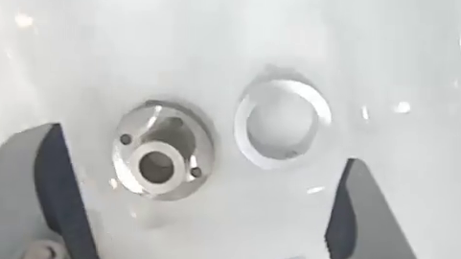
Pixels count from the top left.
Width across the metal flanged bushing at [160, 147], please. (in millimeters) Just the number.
55
